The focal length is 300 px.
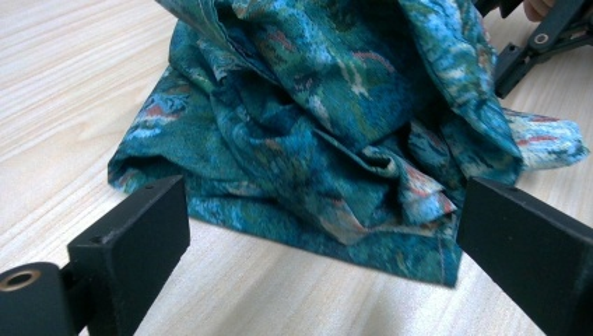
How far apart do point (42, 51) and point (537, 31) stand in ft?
0.953

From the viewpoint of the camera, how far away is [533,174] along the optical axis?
15.9 cm

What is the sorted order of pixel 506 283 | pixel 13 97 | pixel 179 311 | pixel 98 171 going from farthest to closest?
pixel 13 97
pixel 98 171
pixel 179 311
pixel 506 283

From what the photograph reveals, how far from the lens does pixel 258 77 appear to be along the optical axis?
0.440 ft

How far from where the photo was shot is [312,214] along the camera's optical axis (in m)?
0.130

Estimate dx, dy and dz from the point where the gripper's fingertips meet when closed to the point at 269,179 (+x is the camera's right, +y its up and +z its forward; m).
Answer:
(-0.021, 0.002, 0.019)

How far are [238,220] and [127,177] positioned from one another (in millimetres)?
59

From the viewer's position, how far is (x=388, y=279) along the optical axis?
0.126 m

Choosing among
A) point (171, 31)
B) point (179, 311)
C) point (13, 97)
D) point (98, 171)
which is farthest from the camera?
point (171, 31)

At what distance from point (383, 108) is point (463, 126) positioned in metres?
0.038

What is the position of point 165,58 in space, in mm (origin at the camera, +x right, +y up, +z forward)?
(-86, 72, 198)

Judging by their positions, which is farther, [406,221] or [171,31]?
[171,31]

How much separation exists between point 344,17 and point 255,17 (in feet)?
0.111

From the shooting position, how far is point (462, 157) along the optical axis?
0.132 m

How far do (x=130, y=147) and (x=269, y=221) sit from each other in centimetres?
7.4

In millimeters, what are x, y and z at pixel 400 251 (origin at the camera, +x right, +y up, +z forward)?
(45, -36, 132)

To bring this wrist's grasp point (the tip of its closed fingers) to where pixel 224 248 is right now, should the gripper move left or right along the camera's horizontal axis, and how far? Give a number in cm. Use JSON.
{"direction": "left", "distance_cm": 4.1}

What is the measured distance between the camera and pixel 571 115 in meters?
0.186

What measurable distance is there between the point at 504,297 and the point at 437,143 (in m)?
0.069

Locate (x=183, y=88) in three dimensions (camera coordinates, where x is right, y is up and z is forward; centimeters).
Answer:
(-6.0, 4.2, 16.1)

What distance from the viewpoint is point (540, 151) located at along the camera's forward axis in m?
0.144

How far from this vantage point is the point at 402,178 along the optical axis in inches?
4.84

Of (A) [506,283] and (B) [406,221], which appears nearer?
(A) [506,283]

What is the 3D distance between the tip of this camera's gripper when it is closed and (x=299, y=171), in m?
0.013

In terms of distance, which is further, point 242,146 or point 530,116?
point 530,116

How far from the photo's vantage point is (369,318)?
11.8 cm

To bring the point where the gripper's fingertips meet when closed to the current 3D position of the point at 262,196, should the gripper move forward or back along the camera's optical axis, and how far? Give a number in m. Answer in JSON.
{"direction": "forward", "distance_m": 0.028}
